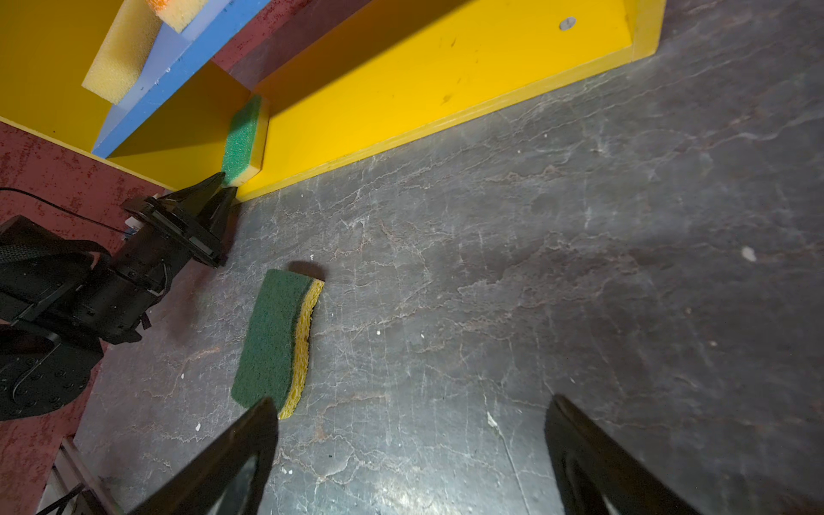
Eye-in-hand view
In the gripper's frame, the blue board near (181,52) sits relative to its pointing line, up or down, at 4 inches up.
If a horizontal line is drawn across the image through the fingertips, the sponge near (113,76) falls above it.
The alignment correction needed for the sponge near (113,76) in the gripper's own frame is 11 inches to the left and 4 inches up.
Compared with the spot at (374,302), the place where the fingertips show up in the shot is lower.
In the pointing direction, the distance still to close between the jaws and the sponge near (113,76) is 9 inches.
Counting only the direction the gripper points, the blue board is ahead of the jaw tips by 7 inches.
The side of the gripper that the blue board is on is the left.
